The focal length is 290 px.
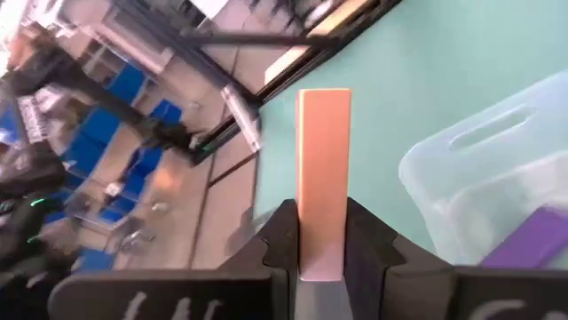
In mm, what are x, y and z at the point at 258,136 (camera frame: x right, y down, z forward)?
(-57, -53, 606)

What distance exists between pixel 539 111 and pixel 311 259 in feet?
0.73

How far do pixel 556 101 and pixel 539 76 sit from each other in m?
0.10

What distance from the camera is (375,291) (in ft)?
0.21

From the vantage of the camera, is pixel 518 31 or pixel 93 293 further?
pixel 518 31

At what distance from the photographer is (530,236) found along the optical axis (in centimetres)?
20.5

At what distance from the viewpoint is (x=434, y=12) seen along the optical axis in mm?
421

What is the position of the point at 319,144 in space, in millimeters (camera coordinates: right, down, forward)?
(10, -5, 84)

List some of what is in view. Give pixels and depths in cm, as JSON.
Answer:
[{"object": "long salmon-pink rectangular block", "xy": [323, 169], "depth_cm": 8.5}]

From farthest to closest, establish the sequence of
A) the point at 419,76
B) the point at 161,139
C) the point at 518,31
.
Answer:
the point at 161,139 → the point at 419,76 → the point at 518,31

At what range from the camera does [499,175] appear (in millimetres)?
253

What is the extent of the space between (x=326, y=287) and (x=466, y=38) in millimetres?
349

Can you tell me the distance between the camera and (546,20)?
0.968ft

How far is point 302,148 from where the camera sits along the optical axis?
0.277ft

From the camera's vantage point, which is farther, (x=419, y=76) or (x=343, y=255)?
(x=419, y=76)

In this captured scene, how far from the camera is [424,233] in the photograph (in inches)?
11.01

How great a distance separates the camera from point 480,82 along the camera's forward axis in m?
0.32

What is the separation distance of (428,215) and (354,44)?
414 millimetres
